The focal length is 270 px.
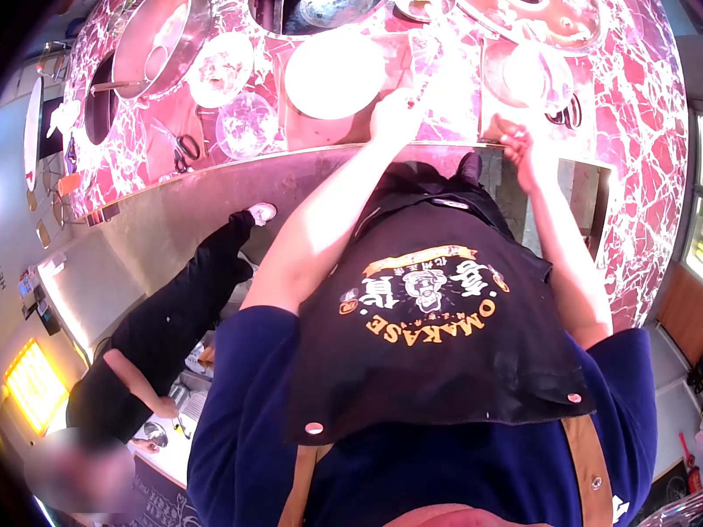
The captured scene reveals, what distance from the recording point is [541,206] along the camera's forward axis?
1.082 ft

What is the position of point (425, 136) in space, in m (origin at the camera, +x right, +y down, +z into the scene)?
(0.139, -0.247, 0.466)

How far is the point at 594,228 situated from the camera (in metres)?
0.474

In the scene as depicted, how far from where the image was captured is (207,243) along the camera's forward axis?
1.148 metres

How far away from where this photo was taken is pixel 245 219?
1413mm

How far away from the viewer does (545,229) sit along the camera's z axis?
0.326 m

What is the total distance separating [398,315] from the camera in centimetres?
23.1

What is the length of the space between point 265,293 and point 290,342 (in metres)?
0.083

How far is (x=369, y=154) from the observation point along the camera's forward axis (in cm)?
37.2

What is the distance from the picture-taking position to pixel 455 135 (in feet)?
1.488

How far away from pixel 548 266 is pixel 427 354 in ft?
0.819

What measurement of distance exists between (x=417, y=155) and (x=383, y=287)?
3.635 ft

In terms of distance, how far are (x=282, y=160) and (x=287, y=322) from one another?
1.246 m

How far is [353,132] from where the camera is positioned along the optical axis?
48.7 centimetres

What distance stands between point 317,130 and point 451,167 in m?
0.893

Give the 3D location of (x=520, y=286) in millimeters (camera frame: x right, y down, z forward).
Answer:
(167, 22, 230)

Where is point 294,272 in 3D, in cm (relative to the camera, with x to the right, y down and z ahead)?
(-6.8, 1.1, 31.8)

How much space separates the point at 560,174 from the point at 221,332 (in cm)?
158.1
